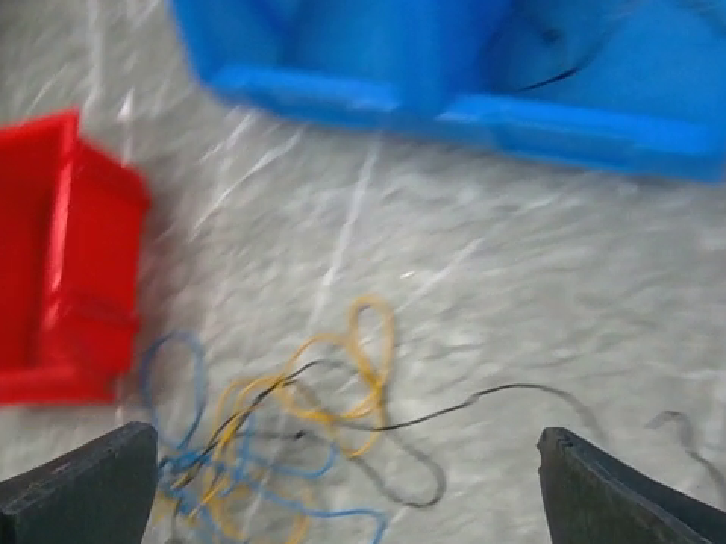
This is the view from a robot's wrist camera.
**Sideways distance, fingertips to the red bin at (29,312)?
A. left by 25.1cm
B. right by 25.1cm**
A.

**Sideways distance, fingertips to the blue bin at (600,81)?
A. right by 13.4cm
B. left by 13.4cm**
A.

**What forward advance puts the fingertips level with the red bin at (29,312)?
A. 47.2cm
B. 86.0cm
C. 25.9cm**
C.

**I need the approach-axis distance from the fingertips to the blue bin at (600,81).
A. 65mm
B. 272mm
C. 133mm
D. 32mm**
B.

